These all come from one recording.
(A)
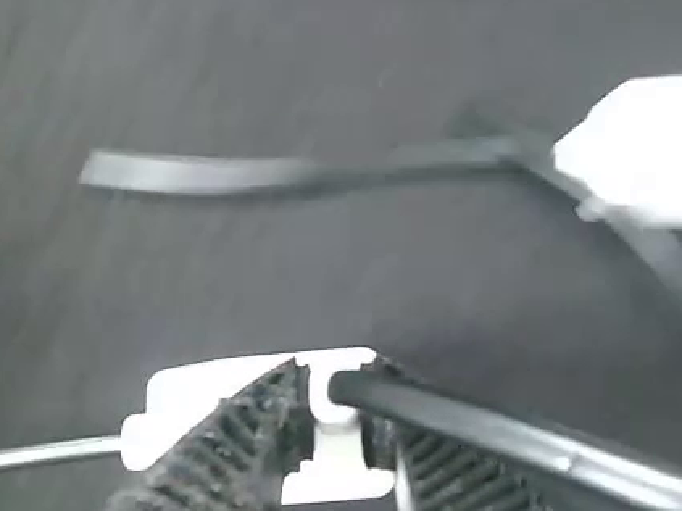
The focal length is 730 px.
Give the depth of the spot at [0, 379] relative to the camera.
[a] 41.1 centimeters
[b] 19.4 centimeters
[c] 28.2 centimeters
b

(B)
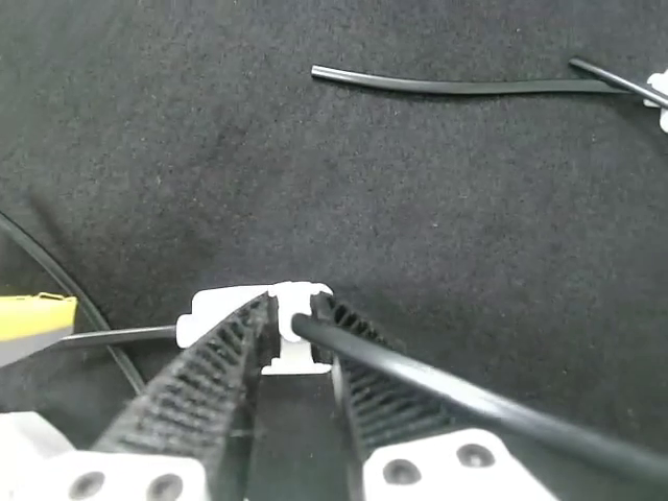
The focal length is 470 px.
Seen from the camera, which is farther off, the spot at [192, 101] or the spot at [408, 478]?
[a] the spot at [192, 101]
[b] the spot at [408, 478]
a

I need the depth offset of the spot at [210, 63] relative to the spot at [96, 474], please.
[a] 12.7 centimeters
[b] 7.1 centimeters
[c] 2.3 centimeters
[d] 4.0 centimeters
a

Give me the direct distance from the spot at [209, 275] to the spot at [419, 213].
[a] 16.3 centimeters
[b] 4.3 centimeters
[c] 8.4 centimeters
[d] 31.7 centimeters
c

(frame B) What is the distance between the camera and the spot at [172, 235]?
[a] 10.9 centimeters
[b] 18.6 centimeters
b

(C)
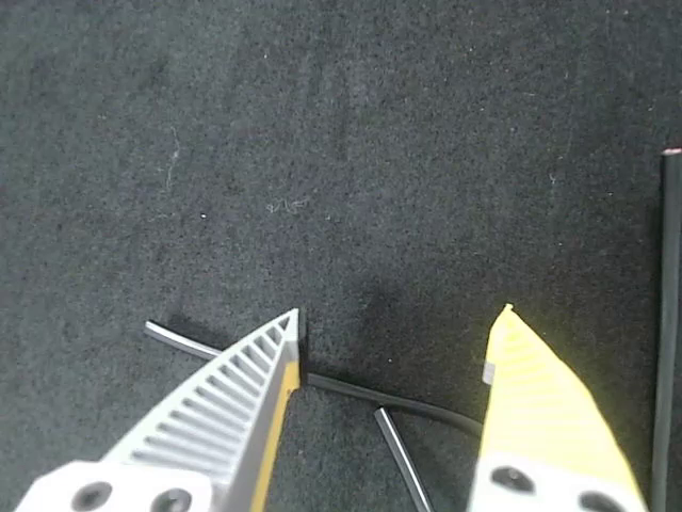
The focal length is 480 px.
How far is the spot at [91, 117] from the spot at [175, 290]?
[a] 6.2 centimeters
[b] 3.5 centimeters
a

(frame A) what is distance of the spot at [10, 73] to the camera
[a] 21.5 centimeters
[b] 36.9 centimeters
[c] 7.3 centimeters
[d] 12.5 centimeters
a

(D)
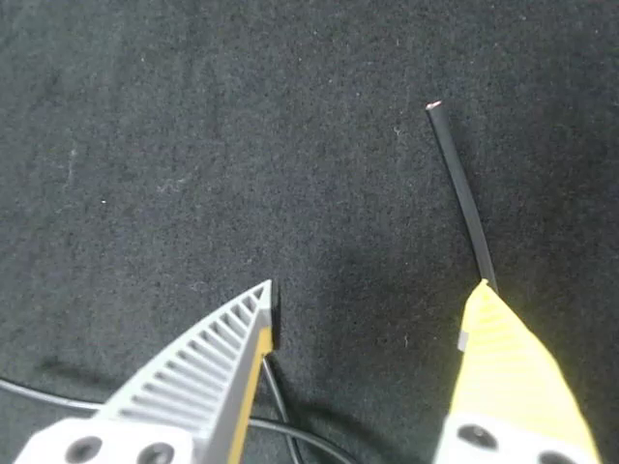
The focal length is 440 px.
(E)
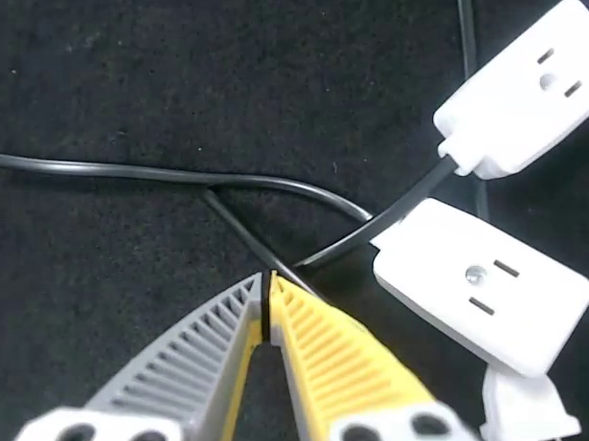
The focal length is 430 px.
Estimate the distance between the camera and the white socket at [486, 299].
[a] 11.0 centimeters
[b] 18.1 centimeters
a

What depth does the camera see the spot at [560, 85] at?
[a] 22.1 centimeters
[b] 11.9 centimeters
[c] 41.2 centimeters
b

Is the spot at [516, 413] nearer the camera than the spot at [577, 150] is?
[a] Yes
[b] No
a

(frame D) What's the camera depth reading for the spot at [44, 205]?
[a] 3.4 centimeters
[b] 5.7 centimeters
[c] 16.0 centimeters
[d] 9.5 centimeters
c

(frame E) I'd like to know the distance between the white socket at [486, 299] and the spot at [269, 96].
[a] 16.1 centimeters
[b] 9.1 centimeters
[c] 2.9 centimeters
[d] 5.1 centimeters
b

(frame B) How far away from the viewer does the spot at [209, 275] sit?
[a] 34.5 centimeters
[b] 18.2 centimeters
b

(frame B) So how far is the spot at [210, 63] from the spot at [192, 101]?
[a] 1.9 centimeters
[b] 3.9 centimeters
a

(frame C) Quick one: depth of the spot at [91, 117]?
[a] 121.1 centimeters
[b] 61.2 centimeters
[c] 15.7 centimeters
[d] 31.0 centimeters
c

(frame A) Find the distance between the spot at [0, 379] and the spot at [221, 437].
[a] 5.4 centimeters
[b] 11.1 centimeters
b

